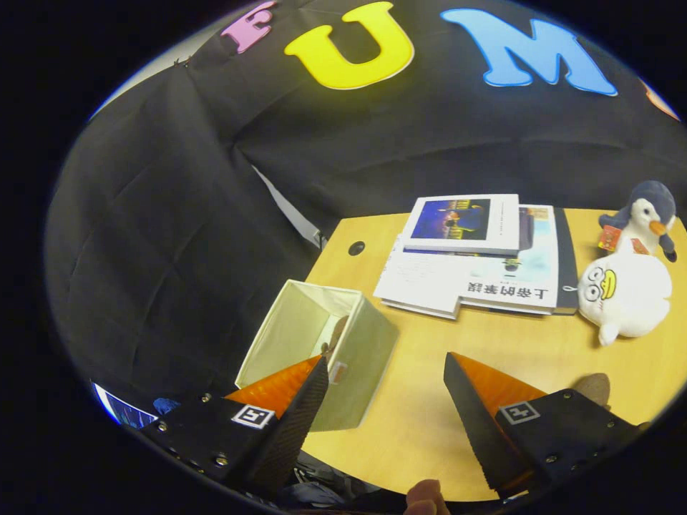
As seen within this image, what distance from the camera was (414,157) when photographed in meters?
0.568

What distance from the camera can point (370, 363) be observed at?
1.177ft

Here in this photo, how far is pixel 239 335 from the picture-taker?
935mm

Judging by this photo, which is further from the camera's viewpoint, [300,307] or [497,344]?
[300,307]

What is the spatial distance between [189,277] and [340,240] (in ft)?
2.046

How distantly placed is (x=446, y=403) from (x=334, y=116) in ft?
2.714

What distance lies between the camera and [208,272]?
847mm

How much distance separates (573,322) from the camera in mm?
238

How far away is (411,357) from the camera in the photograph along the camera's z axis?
390 mm

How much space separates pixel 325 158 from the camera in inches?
28.52

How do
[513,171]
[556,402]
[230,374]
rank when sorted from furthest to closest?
[230,374], [513,171], [556,402]

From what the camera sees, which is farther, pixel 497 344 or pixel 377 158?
pixel 377 158

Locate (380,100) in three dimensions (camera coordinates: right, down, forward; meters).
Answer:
(0.067, -0.458, 0.463)

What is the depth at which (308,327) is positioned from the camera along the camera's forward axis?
19.91 inches

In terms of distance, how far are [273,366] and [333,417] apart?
19.4cm

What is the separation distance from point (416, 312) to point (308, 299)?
234mm

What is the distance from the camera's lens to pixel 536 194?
435mm

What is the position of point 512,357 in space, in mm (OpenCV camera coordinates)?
(269, 191, 279)

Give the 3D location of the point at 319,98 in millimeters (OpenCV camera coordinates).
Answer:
(-99, -527, 530)

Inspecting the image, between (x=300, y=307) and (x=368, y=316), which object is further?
(x=300, y=307)

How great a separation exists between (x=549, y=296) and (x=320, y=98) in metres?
0.766

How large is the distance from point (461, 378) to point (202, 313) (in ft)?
3.238

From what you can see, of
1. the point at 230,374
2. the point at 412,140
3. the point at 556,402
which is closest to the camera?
the point at 556,402
